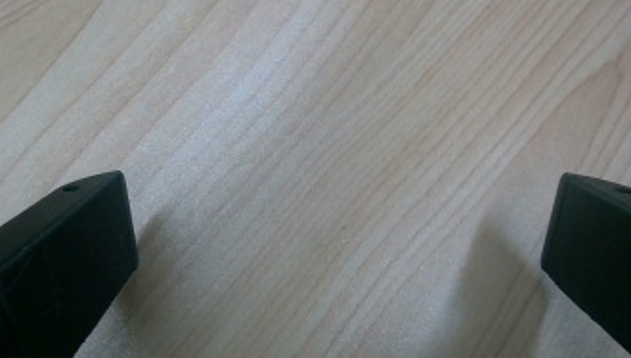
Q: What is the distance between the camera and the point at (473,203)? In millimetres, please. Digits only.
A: 102
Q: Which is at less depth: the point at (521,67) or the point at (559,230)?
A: point at (559,230)
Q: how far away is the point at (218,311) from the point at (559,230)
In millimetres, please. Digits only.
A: 72
